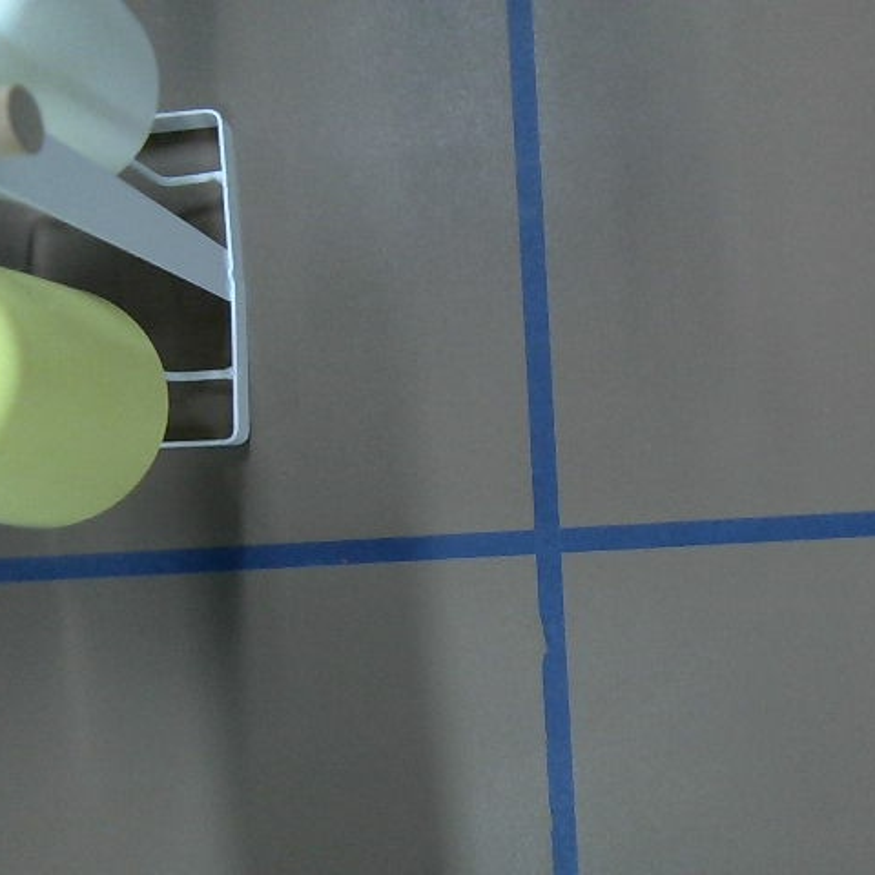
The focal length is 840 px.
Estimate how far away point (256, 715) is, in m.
0.335
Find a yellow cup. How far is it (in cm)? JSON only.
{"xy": [28, 383], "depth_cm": 19.2}
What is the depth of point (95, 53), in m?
0.237
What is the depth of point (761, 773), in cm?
32.7
